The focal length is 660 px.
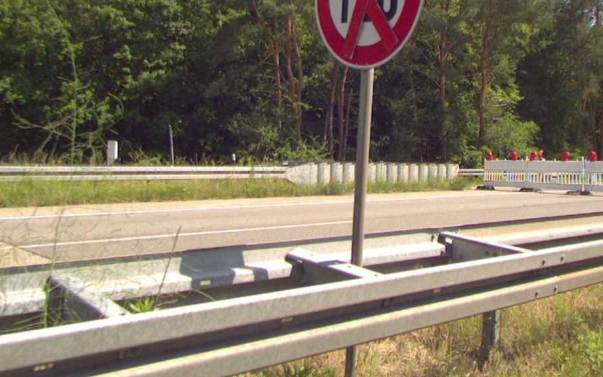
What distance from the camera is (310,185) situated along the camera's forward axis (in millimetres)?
19220

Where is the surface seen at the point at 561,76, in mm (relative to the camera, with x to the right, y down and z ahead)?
(19608, -8112, 49583)

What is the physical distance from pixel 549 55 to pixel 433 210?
124 ft

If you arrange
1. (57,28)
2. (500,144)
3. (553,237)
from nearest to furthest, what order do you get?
(553,237), (57,28), (500,144)

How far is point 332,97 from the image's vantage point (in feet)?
127

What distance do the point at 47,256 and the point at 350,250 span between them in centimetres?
332

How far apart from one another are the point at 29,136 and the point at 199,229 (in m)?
36.8

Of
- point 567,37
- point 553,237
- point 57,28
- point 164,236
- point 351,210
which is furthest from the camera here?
point 567,37

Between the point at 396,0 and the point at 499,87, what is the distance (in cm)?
4577

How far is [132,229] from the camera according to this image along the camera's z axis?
9.62 m

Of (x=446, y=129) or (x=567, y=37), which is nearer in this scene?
(x=446, y=129)

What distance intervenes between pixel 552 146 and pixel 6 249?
149ft

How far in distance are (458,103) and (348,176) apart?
22.6 m

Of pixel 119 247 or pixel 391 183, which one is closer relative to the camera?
pixel 119 247

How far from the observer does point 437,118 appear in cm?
3897

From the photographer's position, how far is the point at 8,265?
21.1 ft

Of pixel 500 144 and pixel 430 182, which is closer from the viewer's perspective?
pixel 430 182

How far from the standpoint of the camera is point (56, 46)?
37.7 m

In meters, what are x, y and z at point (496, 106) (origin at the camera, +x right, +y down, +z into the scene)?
(12.89, -5.22, 43.59)

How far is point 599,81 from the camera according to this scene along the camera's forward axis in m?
51.3

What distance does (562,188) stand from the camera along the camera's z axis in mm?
21897

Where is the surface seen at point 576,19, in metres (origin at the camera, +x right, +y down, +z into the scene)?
(19.16, -11.28, 45.65)

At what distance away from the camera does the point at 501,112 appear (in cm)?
4054
